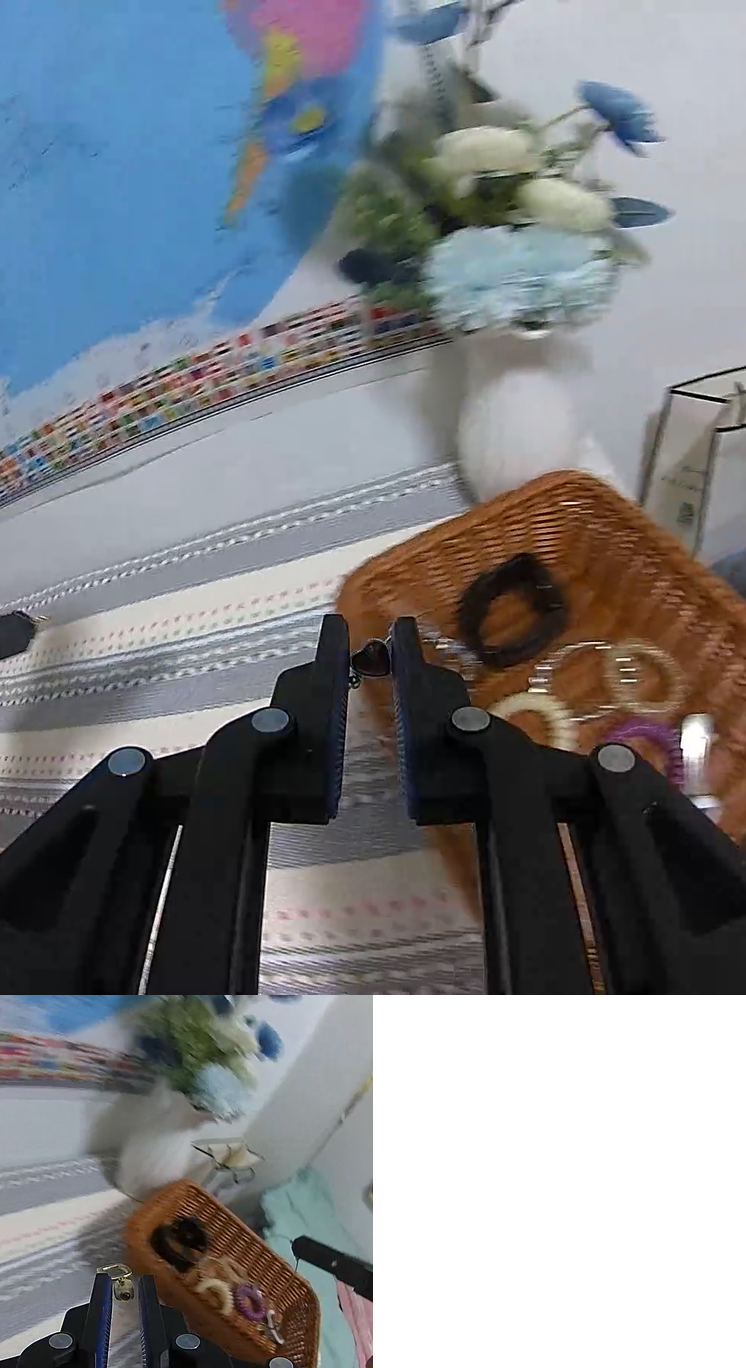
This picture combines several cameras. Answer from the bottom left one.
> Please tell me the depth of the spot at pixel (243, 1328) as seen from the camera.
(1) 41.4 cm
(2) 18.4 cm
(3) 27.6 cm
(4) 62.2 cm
3
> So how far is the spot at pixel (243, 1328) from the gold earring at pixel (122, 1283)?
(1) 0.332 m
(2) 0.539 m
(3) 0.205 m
3
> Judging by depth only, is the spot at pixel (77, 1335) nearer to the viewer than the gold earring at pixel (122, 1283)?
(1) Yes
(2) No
1
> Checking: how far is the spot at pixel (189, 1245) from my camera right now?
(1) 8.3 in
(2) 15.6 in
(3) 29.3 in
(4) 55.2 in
2
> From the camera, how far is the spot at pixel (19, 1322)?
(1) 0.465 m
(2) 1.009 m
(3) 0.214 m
3
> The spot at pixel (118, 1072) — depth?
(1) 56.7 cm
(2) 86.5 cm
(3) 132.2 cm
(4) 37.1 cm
4
